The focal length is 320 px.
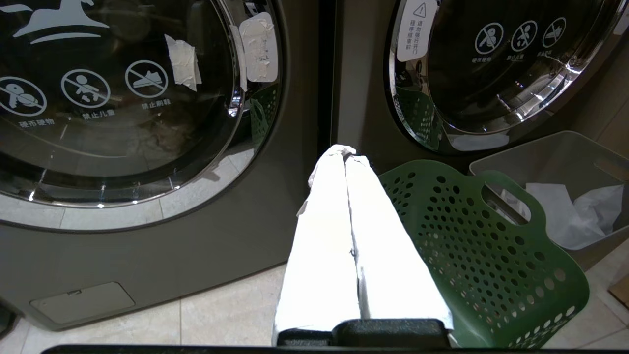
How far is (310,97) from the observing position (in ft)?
1.764

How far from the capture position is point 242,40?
42.2cm

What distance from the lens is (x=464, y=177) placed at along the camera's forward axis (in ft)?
2.101

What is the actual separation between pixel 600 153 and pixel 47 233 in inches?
44.80

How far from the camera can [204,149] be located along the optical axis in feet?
1.748

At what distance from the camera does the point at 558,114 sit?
0.739 metres

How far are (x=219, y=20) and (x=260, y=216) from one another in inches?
15.45

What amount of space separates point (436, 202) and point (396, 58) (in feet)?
1.178

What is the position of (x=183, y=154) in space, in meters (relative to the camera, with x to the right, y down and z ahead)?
(-0.217, -0.048, 0.537)

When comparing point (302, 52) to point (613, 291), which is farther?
point (613, 291)

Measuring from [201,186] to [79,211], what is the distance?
0.195 m

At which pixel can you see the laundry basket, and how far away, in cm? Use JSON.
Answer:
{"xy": [481, 246], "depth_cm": 64.5}

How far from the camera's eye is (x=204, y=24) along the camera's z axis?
39.8cm

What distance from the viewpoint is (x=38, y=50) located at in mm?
361

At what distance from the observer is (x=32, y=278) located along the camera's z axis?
1.888ft

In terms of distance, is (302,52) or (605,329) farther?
(605,329)

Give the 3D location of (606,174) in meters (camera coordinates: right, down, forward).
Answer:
(0.684, -0.020, 0.729)
